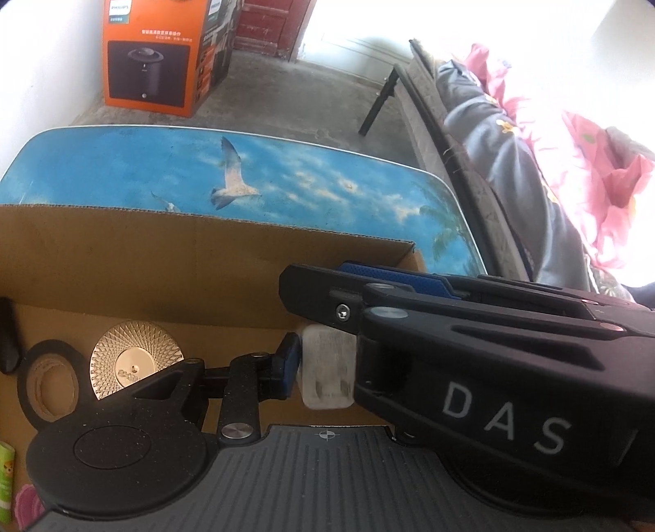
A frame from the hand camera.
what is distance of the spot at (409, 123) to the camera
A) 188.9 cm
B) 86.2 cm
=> B
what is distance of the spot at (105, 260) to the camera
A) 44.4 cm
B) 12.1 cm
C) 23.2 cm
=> B
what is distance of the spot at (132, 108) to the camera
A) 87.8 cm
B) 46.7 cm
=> A
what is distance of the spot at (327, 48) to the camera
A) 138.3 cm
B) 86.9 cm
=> A
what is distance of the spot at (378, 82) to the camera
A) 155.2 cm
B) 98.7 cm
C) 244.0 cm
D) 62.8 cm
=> A
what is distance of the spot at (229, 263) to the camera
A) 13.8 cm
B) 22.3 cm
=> A
